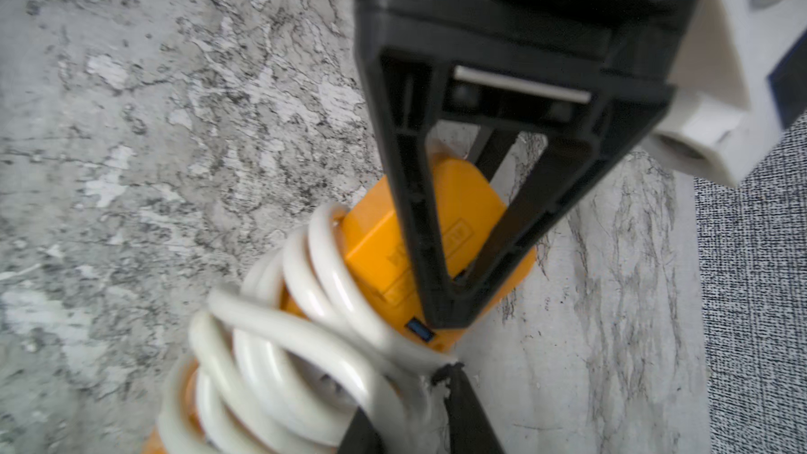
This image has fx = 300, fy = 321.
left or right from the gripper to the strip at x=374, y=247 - left
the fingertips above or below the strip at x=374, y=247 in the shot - below
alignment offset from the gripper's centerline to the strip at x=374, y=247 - left by 0.5 inches; up by 1.7 inches
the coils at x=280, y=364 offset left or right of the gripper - left by 1.4 inches
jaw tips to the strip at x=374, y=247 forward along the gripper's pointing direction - 0.3 inches
